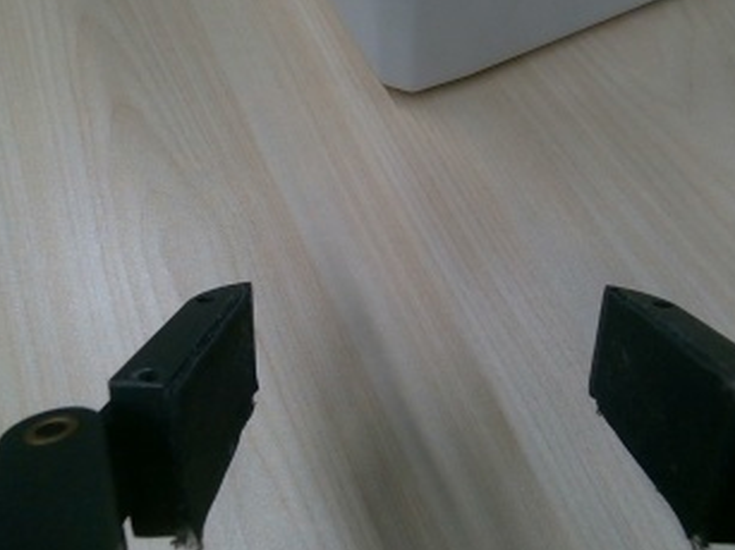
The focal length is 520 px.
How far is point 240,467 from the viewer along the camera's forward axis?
136 millimetres

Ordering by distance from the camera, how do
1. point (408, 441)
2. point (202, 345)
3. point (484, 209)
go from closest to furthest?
point (202, 345) → point (408, 441) → point (484, 209)

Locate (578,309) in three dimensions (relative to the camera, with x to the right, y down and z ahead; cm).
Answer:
(5.9, 1.0, 14.6)

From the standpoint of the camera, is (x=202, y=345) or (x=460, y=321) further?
(x=460, y=321)

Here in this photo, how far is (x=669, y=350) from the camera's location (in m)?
0.074

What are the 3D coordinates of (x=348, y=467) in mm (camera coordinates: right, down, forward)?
(-5, 50, 135)

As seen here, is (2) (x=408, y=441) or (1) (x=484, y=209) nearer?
(2) (x=408, y=441)

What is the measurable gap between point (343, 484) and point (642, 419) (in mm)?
79

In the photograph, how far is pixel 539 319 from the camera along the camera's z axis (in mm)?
145

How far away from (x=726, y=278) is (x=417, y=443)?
0.100m

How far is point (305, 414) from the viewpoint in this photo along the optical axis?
5.50 inches

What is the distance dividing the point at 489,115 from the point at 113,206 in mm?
122

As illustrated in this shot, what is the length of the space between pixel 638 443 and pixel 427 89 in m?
0.128

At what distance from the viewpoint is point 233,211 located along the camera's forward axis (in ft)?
0.525

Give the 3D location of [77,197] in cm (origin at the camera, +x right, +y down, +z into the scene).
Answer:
(-9.1, -2.5, 16.5)

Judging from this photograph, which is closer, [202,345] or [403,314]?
[202,345]

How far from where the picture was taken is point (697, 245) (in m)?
0.151

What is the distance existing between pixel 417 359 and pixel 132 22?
156 mm

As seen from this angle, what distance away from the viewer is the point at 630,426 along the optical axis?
84 mm

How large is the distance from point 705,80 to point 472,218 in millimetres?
93

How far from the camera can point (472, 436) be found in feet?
0.446

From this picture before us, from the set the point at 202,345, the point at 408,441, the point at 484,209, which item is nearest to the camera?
the point at 202,345

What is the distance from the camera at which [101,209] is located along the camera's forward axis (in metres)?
0.163
